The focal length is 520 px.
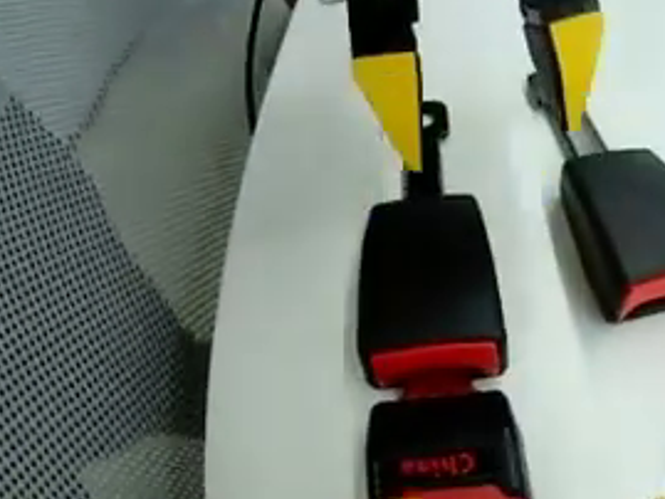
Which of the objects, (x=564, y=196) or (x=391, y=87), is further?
(x=564, y=196)

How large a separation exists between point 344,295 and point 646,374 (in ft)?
0.43

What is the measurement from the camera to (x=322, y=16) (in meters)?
0.39

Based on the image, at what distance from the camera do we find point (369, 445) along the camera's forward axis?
160 mm

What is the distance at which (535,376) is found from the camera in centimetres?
18.6

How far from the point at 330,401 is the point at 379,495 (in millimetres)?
58

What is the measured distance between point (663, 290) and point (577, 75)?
0.297 ft

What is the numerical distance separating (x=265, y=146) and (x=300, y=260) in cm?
8.8

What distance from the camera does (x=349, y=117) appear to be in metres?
0.30

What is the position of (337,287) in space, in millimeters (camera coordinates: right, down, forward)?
(2, 17, 232)

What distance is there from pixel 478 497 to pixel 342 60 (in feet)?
0.94

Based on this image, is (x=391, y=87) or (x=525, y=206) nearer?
(x=391, y=87)

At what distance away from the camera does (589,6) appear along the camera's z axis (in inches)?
6.19

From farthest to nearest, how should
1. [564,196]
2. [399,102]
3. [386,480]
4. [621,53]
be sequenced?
[621,53] > [564,196] > [399,102] > [386,480]

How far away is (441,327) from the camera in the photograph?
17.3 cm

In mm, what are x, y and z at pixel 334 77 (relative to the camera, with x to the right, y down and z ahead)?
(-4, -110, 331)

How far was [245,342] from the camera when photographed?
0.743 ft

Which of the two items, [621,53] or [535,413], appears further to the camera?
[621,53]

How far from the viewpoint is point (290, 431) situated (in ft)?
0.65

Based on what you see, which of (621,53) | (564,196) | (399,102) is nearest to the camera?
(399,102)

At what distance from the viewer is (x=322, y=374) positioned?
209mm

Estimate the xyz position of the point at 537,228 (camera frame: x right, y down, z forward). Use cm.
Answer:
(9.4, -1.0, 22.7)

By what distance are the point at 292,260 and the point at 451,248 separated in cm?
8.3
